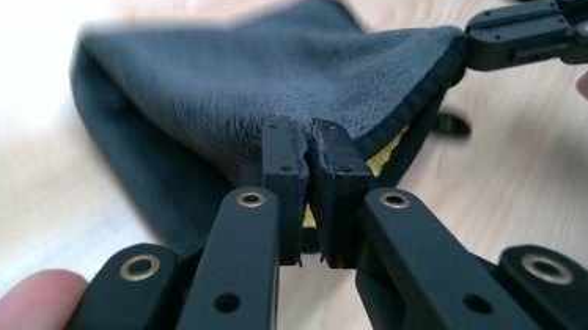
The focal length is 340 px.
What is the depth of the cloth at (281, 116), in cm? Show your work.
Real size: about 17.3 cm
Edges: (100, 145), (443, 91)
Size in pixels = sqrt((443 - 100)^2 + (145 - 91)^2) = 347 px
Distance from the camera = focal length * real size / size in pixels = 340 * 17.3 / 347 = 17.0 cm
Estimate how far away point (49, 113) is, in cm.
17.5
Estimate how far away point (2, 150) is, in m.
0.157
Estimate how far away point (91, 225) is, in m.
0.147
